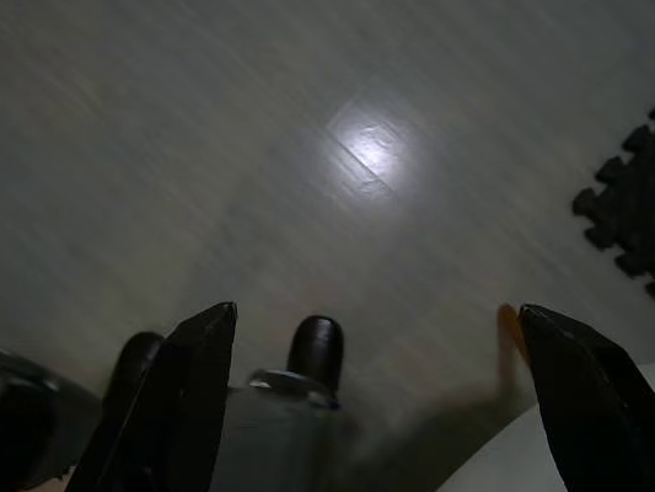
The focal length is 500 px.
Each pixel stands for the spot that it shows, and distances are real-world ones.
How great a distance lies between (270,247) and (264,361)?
5.71 inches

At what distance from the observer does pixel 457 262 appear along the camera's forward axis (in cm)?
62.8

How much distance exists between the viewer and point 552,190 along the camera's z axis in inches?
24.80

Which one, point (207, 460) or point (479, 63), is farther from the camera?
point (479, 63)

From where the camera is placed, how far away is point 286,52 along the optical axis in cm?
64.2

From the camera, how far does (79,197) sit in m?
0.641

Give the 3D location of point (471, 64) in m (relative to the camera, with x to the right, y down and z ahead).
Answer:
(0.182, -0.230, 0.635)

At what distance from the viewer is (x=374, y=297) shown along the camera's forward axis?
0.633m

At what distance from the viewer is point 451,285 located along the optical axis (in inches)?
24.74

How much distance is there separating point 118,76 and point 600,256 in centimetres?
65.1

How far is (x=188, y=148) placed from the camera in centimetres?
63.9

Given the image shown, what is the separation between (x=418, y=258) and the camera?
629 millimetres

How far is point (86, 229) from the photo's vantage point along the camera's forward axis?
0.645 metres

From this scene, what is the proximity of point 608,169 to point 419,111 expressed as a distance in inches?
9.74

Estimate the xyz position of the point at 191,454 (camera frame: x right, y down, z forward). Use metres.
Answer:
(-0.022, 0.033, 0.079)

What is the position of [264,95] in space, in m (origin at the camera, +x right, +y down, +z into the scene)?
(-0.080, -0.191, 0.640)

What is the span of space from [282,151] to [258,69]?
0.109 metres

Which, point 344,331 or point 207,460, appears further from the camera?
point 344,331

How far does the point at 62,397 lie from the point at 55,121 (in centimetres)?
39.6

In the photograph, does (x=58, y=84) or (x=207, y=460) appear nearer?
(x=207, y=460)

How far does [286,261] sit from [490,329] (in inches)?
10.78
